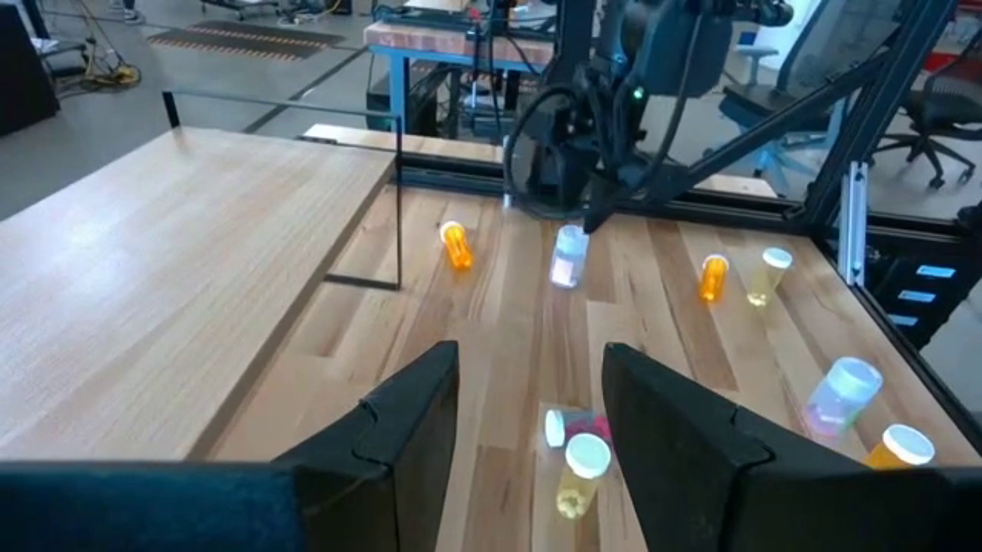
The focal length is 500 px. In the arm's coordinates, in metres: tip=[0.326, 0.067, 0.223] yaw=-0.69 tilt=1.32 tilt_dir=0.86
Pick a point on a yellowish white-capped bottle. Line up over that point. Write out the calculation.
Yellowish white-capped bottle: pixel (582, 471)
Going straight down, the gripper lands: below the picture
Error right in the picture ≈ 0.055 m
Error up in the picture ≈ 0.100 m
Picture right, in the arm's axes = (cos(yaw), sin(yaw)) = (cos(-0.69), sin(-0.69)) = (0.771, -0.637)
Picture up, in the arm's axes = (-sin(yaw), cos(yaw)) = (0.637, 0.771)
Move = error right · picture right + error up · picture up = 0.055 · (0.771, -0.637) + 0.100 · (0.637, 0.771) = (0.106, 0.042) m
Target = tip + move = (0.326, 0.067) + (0.106, 0.042) = (0.432, 0.109) m
Distance to move = √(0.106² + 0.042²) = 0.114 m
Lined up before the move (within 0.02 m)? 0.114 ≥ 0.02, so no
